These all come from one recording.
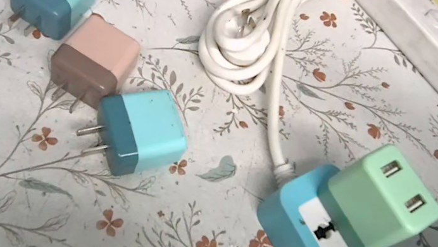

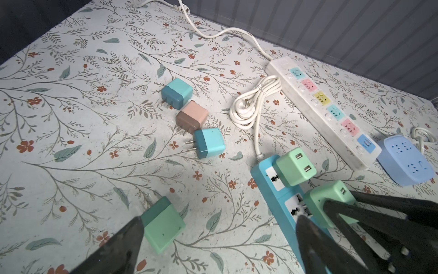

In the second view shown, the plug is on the right.
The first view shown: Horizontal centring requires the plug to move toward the left.
